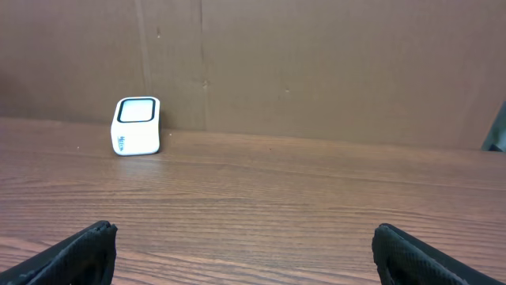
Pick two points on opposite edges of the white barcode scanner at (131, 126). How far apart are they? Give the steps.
Real size ≈ 8.8 cm
Edges: (111, 126), (158, 126)
Apparent size = 158 - 111 = 47 px
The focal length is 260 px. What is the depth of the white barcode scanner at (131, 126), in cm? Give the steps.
Distance = focal length * real size / apparent size = 260 * 8.8 / 47 = 48.7 cm
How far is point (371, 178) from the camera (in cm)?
47.7
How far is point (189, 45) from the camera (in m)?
0.567
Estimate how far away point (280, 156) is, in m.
0.542
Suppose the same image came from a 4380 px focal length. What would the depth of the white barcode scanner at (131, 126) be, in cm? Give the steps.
Distance = focal length * real size / apparent size = 4380 * 8.8 / 47 = 820.1 cm
